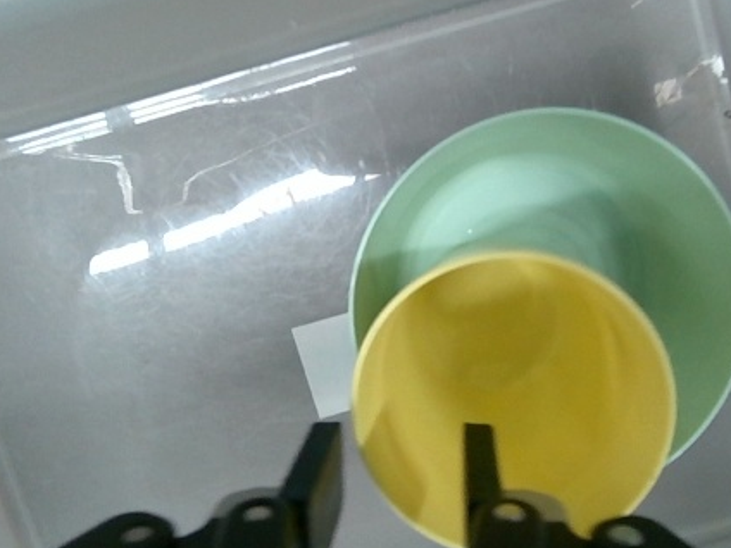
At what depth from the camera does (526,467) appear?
0.191m

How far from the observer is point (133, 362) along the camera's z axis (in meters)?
0.256

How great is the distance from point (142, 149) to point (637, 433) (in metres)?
0.186

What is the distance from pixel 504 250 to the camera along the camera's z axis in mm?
153

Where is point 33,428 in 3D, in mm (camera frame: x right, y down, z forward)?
(-121, 56, 263)

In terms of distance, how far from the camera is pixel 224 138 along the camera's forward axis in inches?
9.41

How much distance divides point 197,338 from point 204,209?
47mm

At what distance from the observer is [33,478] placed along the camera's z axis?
0.874 feet

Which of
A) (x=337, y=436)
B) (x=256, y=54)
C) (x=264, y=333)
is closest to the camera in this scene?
(x=337, y=436)

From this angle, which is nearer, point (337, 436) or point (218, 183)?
point (337, 436)

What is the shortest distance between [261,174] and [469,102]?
78mm

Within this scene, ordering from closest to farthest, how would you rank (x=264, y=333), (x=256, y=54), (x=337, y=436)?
1. (x=337, y=436)
2. (x=256, y=54)
3. (x=264, y=333)

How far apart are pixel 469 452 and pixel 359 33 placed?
0.484 feet

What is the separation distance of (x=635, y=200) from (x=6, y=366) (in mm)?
232

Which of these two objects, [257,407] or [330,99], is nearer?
[330,99]

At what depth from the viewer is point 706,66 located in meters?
0.221

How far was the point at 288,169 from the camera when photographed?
0.784 ft

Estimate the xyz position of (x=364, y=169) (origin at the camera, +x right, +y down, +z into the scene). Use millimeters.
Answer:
(0, -37, 237)

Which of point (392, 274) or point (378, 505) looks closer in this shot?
point (392, 274)

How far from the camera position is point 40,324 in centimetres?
25.6

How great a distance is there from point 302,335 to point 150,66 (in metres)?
0.104

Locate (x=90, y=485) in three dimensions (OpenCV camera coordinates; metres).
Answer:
(-0.101, 0.078, 0.265)

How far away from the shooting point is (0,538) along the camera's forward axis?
0.870 ft
